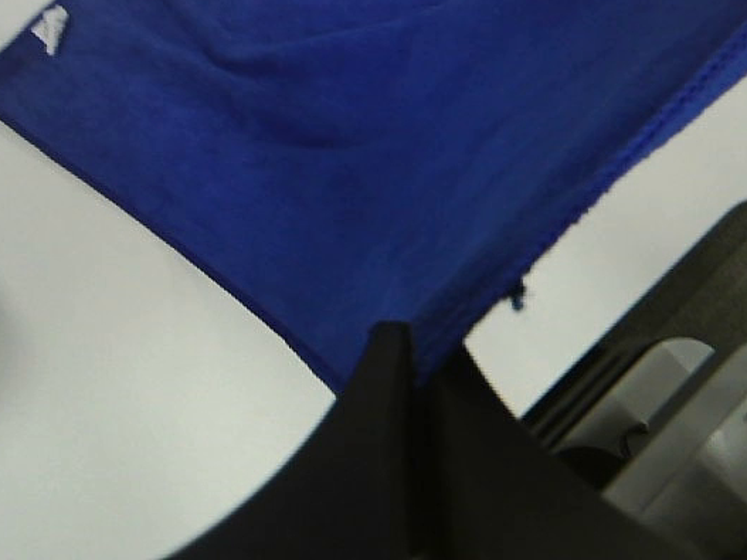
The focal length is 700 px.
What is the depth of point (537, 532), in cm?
6.2
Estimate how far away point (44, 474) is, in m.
0.416
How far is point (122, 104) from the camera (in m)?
0.470
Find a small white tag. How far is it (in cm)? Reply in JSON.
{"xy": [48, 29], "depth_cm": 47.8}
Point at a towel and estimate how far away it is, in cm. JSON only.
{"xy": [315, 135], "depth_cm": 47.4}
